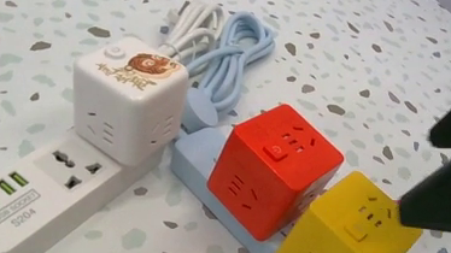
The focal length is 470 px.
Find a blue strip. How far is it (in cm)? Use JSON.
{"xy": [195, 160], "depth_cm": 35.1}
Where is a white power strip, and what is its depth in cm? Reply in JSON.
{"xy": [40, 196], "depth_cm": 28.8}
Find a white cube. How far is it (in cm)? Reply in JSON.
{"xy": [130, 100], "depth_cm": 27.8}
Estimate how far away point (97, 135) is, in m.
0.313
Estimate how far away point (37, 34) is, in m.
0.426
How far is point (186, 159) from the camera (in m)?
0.354
